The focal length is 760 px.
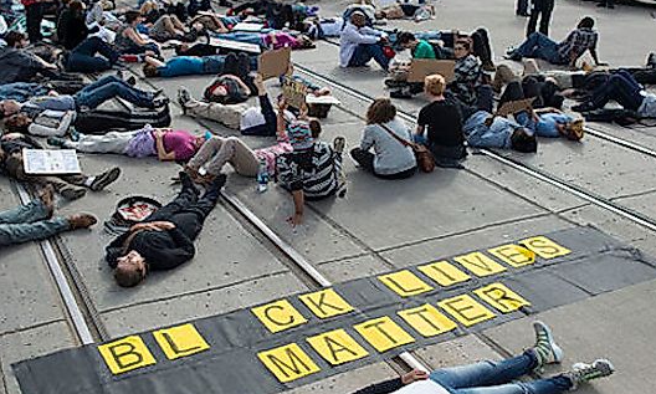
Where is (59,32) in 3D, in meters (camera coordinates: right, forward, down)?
(-5.19, 14.46, -3.16)

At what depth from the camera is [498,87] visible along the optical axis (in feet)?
38.7

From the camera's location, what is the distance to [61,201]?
8020mm

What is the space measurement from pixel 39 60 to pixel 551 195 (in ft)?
29.3

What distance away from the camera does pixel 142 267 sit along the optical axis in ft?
20.8

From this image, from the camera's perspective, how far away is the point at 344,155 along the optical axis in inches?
378

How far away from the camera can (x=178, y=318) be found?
5.88 meters

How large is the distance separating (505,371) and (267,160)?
4296 mm

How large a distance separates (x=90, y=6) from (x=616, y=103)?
39.7 feet

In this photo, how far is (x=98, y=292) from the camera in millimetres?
6242

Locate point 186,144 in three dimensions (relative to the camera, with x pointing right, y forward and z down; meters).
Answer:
(-1.73, 9.28, -0.64)

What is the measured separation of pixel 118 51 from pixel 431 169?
8.07 meters

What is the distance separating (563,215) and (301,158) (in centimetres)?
275

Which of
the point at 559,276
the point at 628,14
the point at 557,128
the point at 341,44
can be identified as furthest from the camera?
the point at 628,14

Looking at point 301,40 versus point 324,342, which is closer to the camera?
point 324,342

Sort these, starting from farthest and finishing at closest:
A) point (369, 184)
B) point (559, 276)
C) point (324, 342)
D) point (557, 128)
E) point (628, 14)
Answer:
point (628, 14)
point (557, 128)
point (369, 184)
point (559, 276)
point (324, 342)

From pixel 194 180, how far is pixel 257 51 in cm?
688

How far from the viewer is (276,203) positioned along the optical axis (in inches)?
319

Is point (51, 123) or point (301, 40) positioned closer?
point (51, 123)

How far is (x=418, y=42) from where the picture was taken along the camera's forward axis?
13781mm

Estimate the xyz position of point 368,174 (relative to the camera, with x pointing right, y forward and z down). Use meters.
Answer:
(0.47, 8.96, -0.26)

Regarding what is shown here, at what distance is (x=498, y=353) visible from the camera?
561cm

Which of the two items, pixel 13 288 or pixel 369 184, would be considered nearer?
pixel 13 288
